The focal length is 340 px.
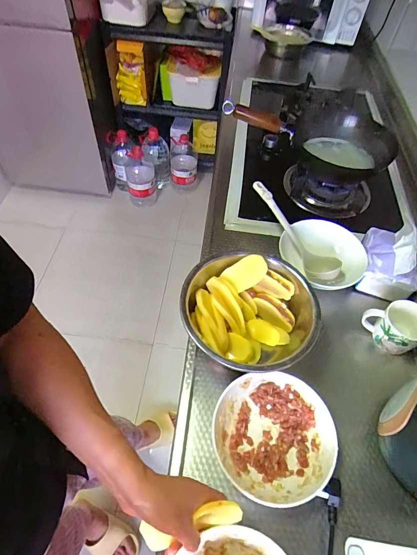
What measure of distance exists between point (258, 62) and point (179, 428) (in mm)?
1517

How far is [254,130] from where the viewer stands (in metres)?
0.88

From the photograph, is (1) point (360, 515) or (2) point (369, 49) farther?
(2) point (369, 49)

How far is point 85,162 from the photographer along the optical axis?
5.918 feet

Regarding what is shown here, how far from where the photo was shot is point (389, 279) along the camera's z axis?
662 mm

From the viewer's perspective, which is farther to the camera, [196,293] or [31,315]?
[196,293]

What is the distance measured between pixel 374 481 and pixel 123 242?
5.193 ft

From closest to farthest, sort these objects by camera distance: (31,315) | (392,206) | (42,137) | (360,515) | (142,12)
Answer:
(31,315), (360,515), (392,206), (142,12), (42,137)

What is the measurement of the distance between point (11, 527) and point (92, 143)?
1.74 m

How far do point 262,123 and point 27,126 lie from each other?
4.770 feet

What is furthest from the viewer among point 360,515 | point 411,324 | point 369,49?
point 369,49

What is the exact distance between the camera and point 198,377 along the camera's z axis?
1.899ft

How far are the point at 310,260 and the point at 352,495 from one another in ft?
1.35

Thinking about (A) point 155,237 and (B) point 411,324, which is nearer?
(B) point 411,324

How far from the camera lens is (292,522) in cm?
47.4

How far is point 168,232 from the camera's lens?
1862mm

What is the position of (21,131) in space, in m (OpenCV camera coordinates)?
(-0.948, -0.743, 1.711)

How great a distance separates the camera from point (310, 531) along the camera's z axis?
0.47 m

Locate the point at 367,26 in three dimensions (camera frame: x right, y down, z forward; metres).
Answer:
(0.807, -1.275, 1.713)

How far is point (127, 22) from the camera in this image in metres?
1.38

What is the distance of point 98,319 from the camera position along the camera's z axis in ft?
5.25

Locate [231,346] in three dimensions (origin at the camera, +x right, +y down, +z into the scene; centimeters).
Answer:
(4.2, 12.5, 60.9)

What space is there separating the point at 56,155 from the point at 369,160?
5.267ft
